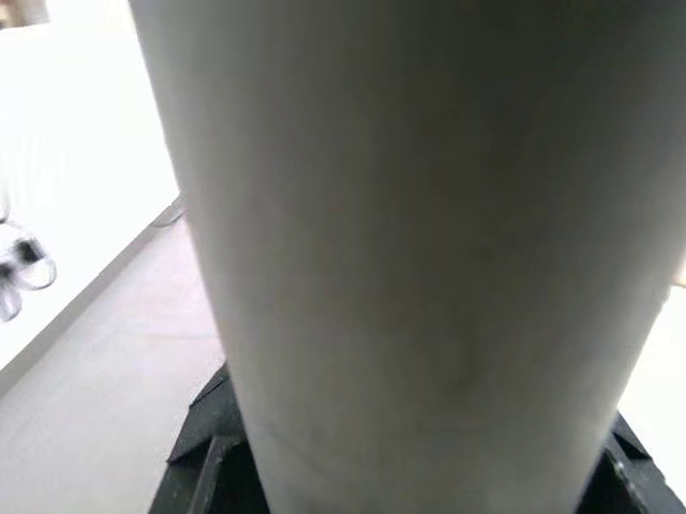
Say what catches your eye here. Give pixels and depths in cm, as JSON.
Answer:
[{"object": "leg", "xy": [429, 213], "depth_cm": 5.0}]

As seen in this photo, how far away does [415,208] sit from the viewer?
5.0 cm

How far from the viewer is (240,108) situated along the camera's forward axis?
0.049m

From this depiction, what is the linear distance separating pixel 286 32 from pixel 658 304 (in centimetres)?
6.0

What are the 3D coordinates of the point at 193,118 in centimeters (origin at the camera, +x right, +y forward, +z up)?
(-1.8, 5.1, 1.6)

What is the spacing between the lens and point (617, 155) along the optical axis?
1.94 inches

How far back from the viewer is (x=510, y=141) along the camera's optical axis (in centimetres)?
4.8

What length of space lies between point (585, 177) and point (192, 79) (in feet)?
0.154

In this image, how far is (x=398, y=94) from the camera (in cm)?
4.7

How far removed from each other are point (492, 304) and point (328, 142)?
0.090 feet

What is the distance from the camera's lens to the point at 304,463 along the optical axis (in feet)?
0.213

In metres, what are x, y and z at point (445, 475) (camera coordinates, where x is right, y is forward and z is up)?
(0.014, 0.061, -0.032)

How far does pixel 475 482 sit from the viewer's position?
0.062 metres

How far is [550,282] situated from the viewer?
52mm

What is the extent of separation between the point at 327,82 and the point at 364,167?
0.033ft
